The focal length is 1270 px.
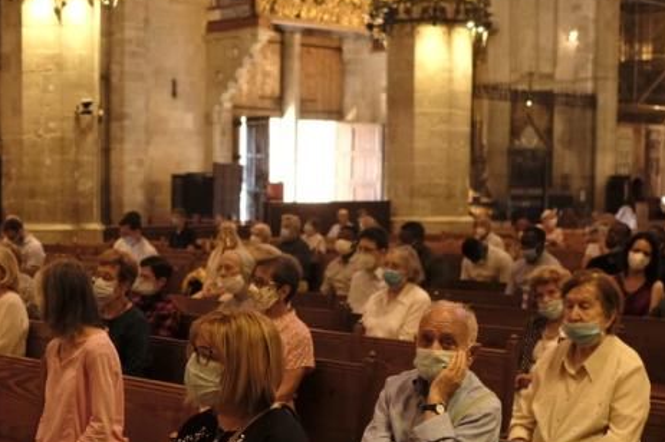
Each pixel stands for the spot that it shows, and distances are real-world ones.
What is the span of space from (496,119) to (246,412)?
26.9 meters

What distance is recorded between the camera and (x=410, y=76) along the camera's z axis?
1870 centimetres

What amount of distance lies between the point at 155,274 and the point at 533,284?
288 centimetres

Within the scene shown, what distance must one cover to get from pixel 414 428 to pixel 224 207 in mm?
19755

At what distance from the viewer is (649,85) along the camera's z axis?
3755 cm

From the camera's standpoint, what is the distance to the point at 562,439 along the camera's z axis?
16.5ft

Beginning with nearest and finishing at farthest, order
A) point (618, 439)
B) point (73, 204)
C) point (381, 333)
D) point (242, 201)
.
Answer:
point (618, 439)
point (381, 333)
point (73, 204)
point (242, 201)

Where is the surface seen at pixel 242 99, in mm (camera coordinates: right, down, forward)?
(-1845, -2466, 25833)

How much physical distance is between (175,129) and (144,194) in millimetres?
2140

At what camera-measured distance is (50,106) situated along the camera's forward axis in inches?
605

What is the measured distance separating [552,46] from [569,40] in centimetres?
55

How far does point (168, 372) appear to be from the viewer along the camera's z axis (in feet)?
23.9

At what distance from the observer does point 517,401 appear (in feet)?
17.7

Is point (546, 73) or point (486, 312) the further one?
point (546, 73)

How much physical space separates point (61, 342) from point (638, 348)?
417 cm

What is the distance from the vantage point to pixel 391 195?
63.4 feet

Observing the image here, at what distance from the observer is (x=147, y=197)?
24.4 metres

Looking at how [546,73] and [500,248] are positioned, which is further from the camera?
[546,73]

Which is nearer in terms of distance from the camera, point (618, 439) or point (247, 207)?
point (618, 439)

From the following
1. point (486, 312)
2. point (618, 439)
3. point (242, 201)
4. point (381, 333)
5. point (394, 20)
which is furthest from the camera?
point (242, 201)

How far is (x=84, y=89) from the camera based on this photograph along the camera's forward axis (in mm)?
15460

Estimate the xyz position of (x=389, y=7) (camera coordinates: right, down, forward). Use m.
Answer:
(0.81, -3.07, 18.66)

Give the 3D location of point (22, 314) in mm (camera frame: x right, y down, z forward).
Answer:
(-1738, 526, 6966)
